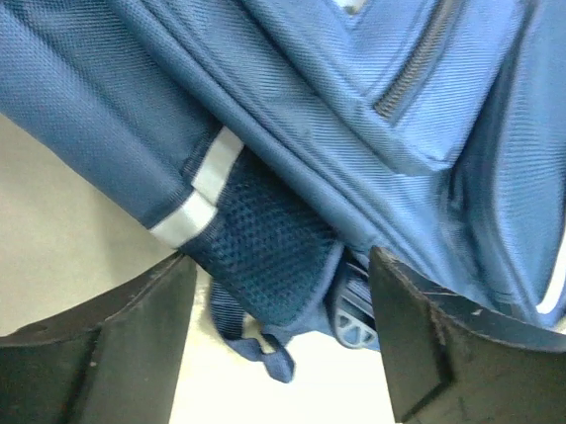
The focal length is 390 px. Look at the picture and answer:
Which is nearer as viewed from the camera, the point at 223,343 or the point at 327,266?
the point at 327,266

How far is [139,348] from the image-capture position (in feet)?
0.293

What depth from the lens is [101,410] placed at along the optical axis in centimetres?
7.3

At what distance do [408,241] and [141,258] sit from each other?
123 millimetres

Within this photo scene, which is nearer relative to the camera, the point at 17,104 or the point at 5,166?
the point at 17,104

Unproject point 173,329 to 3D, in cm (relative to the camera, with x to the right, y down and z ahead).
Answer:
(-3.3, 3.5, 11.6)

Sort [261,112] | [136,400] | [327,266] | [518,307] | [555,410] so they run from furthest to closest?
[518,307] → [327,266] → [261,112] → [136,400] → [555,410]

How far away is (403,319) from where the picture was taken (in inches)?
4.03

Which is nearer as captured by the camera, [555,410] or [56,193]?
[555,410]

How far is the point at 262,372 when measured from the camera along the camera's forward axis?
228 millimetres

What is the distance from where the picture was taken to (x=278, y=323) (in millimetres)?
141

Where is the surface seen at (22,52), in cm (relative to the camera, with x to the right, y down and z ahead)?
(-6.5, -4.0, 9.4)

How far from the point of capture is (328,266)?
0.143 metres

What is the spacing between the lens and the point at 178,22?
0.105 metres

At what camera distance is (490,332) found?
0.070 metres

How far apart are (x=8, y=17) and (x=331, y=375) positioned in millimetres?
249

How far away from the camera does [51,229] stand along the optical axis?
0.164 m

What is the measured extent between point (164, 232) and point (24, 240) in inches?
3.11

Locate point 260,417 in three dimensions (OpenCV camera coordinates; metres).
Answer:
(-0.013, 0.122, 0.228)

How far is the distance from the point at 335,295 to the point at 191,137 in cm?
8.2

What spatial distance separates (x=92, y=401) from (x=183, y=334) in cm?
6.0

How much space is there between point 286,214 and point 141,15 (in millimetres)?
76

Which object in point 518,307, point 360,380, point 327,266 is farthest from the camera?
point 360,380
